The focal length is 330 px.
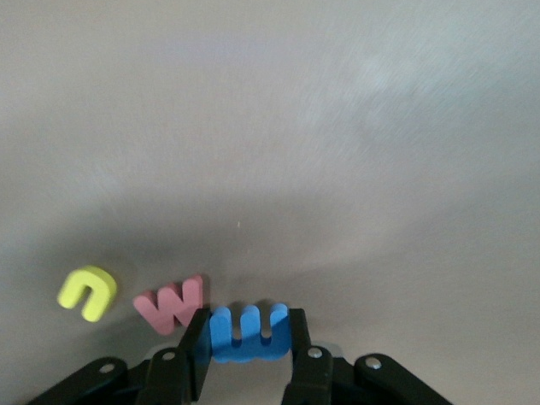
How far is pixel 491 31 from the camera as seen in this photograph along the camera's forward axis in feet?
0.512

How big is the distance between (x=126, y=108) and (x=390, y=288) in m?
0.164

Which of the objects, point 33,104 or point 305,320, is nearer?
point 305,320

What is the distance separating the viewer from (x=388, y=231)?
16.9cm

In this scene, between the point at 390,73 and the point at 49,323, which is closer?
the point at 390,73

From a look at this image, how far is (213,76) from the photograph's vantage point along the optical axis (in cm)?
16.4

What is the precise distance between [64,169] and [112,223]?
37 mm

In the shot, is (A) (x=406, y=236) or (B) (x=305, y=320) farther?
(A) (x=406, y=236)

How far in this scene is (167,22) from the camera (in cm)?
16.1

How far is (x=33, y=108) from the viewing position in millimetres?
169

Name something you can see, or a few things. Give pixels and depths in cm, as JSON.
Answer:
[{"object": "blue three-pronged letter", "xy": [249, 332], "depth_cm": 15.4}]

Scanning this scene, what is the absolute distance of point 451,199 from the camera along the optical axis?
0.165 m

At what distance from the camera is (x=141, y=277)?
17.7cm

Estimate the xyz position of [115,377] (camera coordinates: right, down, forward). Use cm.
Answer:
(-4.9, 5.5, 10.4)

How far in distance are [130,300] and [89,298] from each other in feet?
0.076

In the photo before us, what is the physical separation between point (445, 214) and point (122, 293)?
17.5cm

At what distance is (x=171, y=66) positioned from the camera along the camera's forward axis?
16.4 cm

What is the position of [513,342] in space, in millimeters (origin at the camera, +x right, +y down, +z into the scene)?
(129, 74, 172)
